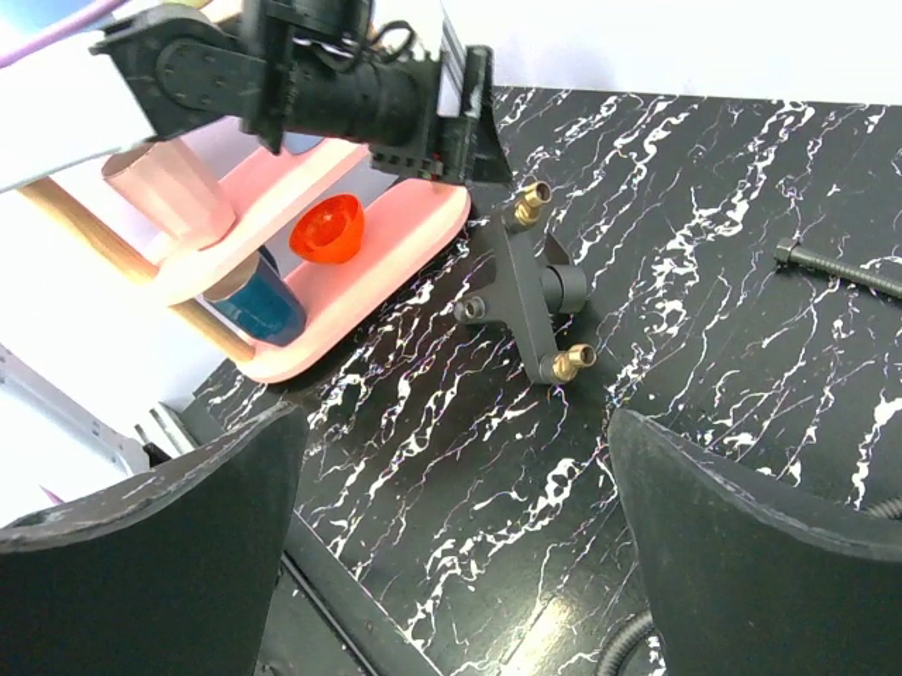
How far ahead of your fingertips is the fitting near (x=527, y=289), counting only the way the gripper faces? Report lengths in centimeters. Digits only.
29.2
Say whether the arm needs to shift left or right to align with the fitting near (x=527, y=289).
right
